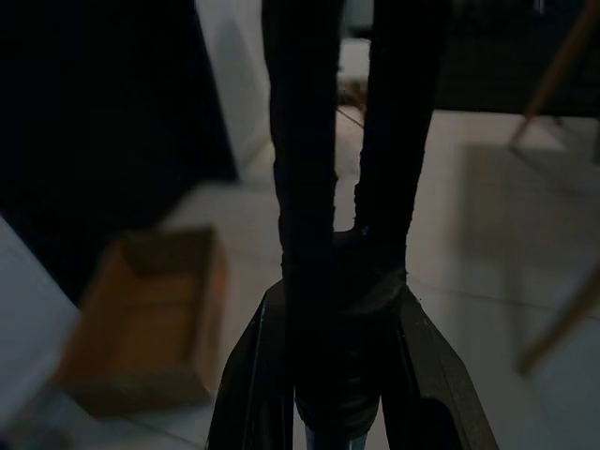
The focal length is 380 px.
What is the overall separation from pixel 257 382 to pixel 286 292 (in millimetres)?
16

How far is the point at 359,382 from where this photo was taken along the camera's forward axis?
73 millimetres

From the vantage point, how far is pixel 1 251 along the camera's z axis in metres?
0.777

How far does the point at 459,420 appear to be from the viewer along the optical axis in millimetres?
60

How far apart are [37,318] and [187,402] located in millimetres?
391

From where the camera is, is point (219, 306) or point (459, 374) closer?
point (459, 374)

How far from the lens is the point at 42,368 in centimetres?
88.4

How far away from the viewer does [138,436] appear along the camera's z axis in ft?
2.750

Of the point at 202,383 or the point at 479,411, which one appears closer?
the point at 479,411

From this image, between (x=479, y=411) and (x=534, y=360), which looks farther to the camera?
(x=534, y=360)

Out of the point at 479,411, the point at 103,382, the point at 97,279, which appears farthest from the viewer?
the point at 97,279

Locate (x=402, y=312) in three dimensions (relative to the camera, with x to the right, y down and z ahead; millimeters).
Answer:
(21, 19, 78)

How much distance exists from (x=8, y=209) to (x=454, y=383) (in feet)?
3.164

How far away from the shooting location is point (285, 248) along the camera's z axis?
0.060 metres

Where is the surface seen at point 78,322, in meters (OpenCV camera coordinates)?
(-0.502, 0.225, 0.858)

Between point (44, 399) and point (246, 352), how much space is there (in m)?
1.087

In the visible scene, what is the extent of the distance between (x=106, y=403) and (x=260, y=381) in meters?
0.937

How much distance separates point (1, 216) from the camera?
77.2 centimetres

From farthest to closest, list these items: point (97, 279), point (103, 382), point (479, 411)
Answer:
1. point (97, 279)
2. point (103, 382)
3. point (479, 411)

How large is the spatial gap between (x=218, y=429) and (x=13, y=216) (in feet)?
3.102

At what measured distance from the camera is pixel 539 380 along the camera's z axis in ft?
2.754

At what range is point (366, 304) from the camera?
6.5 cm

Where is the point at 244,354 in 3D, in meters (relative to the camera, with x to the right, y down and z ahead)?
(-0.010, 0.025, 0.071)
